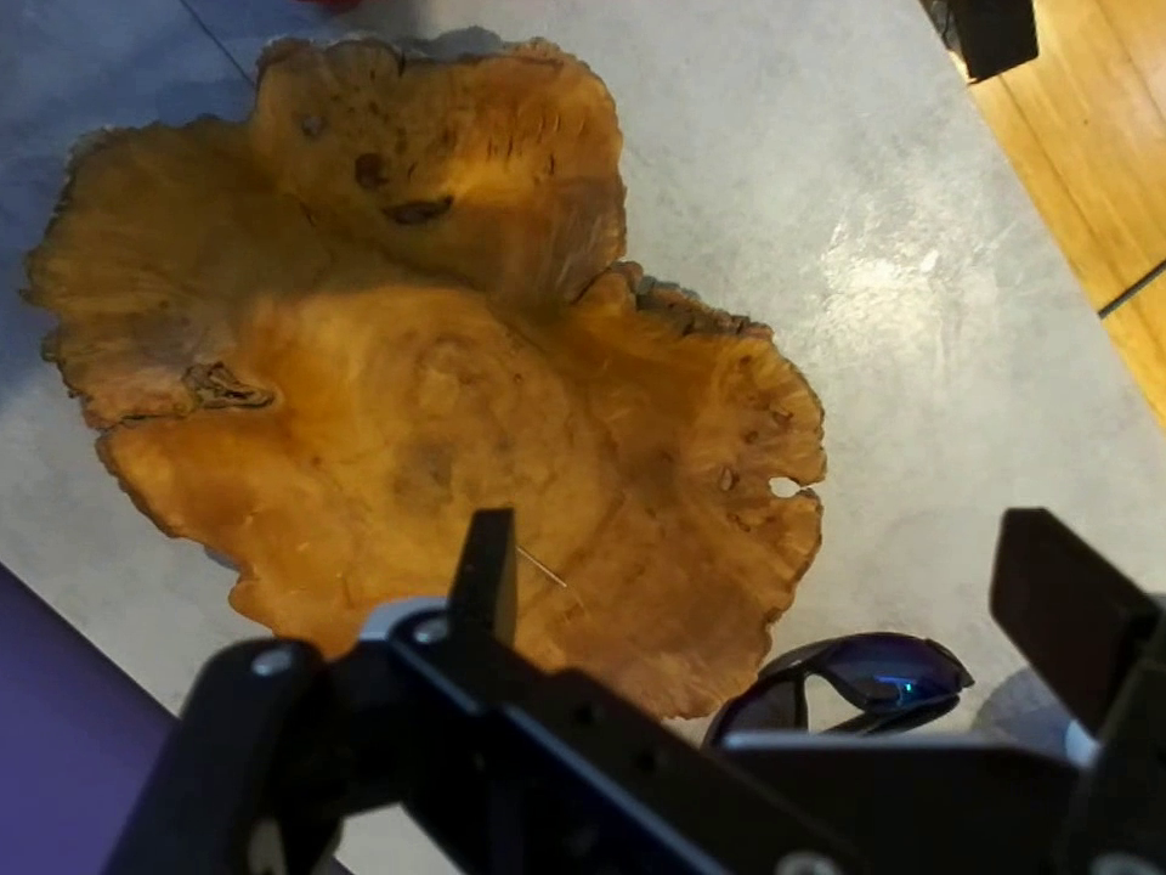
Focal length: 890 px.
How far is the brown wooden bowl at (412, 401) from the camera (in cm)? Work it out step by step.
Physical span ≈ 19.7 cm
Opposite edges: (214, 553), (635, 264)
Span in the image = √((635 − 214)² + (553 − 264)²) = 511 px
Distance from the camera = focal length × physical span ÷ span in the image = 890 × 19.7 ÷ 511 = 34.3 cm
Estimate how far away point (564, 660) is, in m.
0.396
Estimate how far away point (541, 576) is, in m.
0.393
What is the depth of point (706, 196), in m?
0.360
